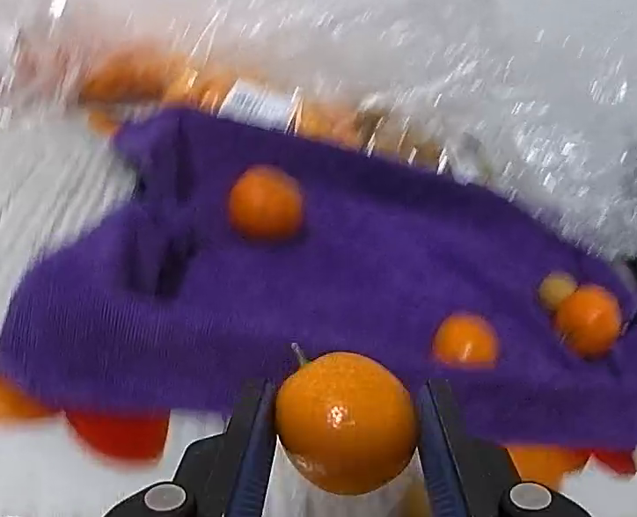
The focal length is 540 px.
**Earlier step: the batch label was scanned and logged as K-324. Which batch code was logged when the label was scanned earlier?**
K-324

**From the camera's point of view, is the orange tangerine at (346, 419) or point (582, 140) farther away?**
Point (582, 140) is the farther one.

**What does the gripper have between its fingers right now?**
An orange citrus fruit

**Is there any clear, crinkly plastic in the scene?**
Yes, there is clear, crinkly plastic along the top of the scene.

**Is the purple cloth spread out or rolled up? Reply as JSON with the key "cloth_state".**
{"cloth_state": "spread out"}

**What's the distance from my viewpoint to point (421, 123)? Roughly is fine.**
Looks like 443 mm.

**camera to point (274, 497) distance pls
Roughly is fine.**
The depth is 180 mm.

